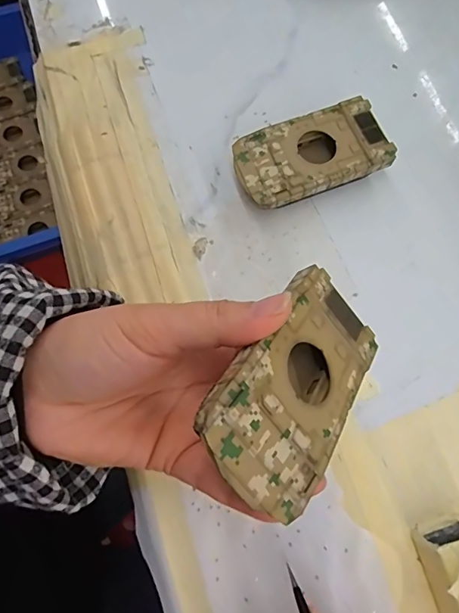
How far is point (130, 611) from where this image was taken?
40.3 cm

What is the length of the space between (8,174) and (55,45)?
1.058 ft

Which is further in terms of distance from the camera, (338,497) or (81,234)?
(81,234)

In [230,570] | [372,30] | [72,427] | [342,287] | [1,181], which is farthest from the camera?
[1,181]

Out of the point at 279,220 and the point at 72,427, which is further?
the point at 279,220

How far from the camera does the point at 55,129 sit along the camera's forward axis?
31.2cm

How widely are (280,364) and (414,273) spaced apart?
156 millimetres

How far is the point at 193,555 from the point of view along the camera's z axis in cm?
24.7

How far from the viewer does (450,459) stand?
25.8 centimetres

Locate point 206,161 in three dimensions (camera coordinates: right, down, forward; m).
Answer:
(-0.015, -0.099, 0.305)

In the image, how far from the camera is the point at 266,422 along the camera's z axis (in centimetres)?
16.3

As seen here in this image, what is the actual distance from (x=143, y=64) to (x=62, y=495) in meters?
0.282

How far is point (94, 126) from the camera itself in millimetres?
303

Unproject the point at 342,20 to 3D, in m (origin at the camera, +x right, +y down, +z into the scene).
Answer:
(0.088, -0.223, 0.336)

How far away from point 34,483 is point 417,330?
0.710ft

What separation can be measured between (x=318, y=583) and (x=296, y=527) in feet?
0.087

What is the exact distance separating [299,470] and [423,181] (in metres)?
0.227

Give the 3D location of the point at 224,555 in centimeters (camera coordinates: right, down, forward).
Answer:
(-0.2, 12.6, 24.6)

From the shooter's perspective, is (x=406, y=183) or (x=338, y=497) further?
(x=406, y=183)

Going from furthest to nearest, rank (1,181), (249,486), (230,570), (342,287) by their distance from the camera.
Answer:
1. (1,181)
2. (342,287)
3. (230,570)
4. (249,486)

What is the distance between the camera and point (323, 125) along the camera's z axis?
28.4 centimetres

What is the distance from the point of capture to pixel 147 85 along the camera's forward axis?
12.55 inches

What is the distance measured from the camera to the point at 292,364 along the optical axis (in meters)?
0.199
